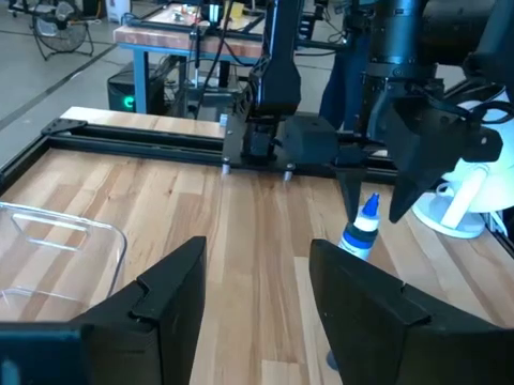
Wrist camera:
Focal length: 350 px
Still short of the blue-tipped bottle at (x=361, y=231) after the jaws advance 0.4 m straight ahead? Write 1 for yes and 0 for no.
0
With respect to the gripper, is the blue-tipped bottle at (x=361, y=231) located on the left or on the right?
Right.
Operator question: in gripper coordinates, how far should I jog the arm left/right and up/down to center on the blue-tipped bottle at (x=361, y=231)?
Right 0.127 m, then down 0.109 m.
